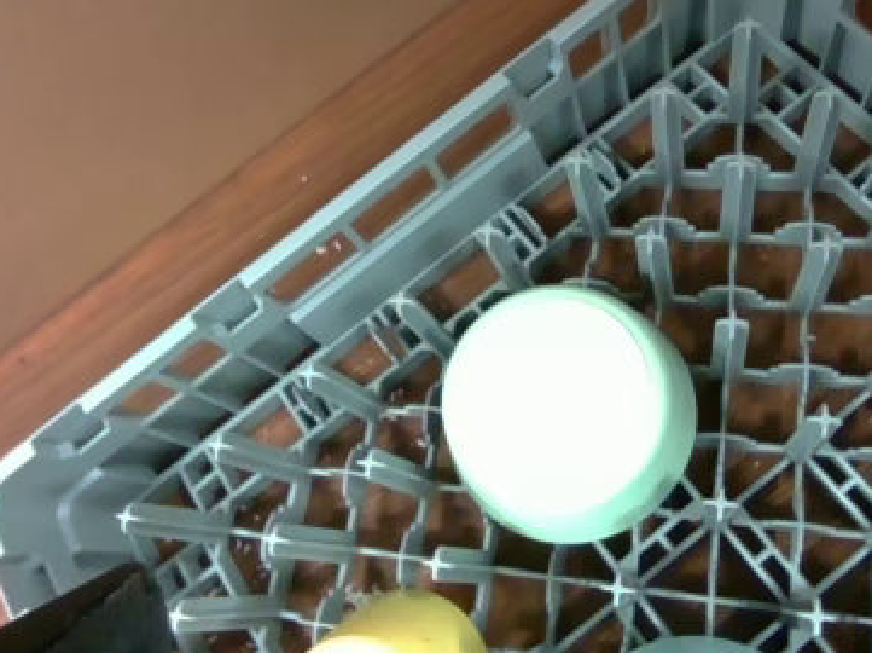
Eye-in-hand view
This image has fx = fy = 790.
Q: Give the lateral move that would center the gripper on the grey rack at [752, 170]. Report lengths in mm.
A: 106 millimetres right
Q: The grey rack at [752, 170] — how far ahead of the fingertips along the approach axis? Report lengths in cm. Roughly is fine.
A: about 32 centimetres
